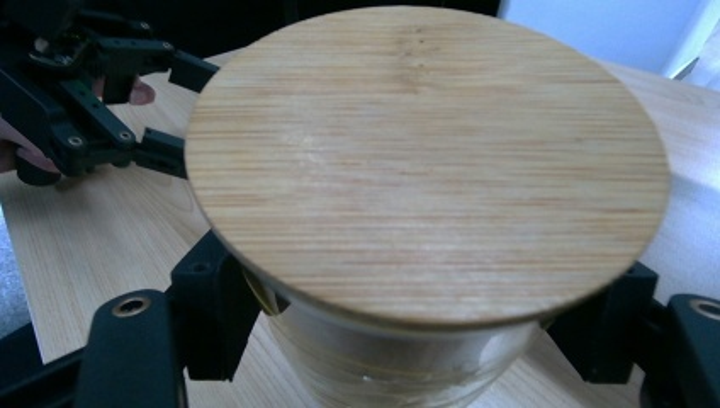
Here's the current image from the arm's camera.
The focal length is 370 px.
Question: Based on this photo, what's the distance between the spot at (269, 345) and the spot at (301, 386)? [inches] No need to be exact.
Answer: ~1 inch

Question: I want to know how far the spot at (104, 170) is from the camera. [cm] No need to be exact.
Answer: ~30 centimetres

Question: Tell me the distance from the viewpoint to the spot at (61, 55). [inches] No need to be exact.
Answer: ~8 inches

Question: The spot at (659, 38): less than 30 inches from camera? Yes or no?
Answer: no

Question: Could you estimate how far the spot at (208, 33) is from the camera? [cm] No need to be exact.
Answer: ~114 centimetres

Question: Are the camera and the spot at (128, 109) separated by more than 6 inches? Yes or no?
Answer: yes

